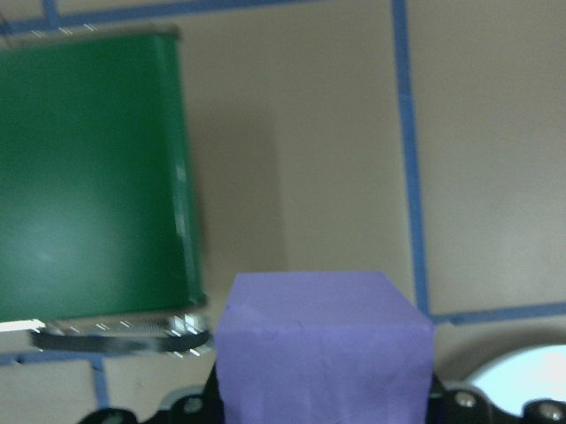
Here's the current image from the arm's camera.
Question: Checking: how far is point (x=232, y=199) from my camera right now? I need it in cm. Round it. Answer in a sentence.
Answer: From the look of it, point (x=232, y=199) is 29 cm from the camera.

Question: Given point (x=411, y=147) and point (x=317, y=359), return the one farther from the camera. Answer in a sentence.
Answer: Seen from the camera, of point (x=411, y=147) and point (x=317, y=359) the further one is point (x=411, y=147).

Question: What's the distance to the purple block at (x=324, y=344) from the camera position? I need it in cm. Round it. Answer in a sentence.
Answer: The purple block at (x=324, y=344) is at a depth of 11 cm.

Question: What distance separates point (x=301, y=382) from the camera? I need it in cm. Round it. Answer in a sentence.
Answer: The distance from the camera to point (x=301, y=382) is 12 cm.

